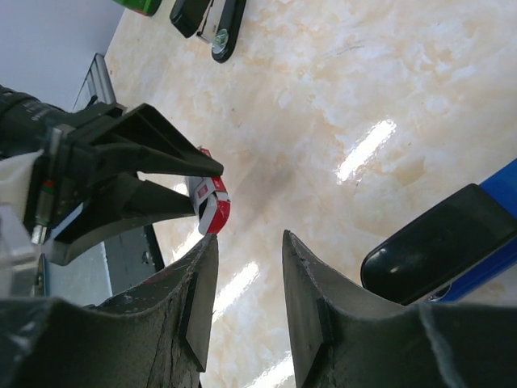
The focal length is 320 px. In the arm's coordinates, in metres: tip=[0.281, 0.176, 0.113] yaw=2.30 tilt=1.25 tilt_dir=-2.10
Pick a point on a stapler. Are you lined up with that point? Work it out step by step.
Stapler: pixel (214, 20)
Spot straight below the gripper: (350, 252)
Gap right in the image ≈ -0.123 m
Gap up in the image ≈ 0.254 m
Image right, in the arm's axes = (cos(yaw), sin(yaw)) = (cos(2.30), sin(2.30)) = (-0.666, 0.746)
Image up, in the arm's axes = (-sin(yaw), cos(yaw)) = (-0.746, -0.666)
Move = gap right × image right + gap up × image up = -0.123 × (-0.666, 0.746) + 0.254 × (-0.746, -0.666) = (-0.108, -0.261) m
New position = tip + move = (0.281, 0.176) + (-0.108, -0.261) = (0.173, -0.085) m
Distance to move = √((-0.108)² + (-0.261)²) = 0.282 m
Lined up (within 0.02 m)? 0.282 ≥ 0.02, so no
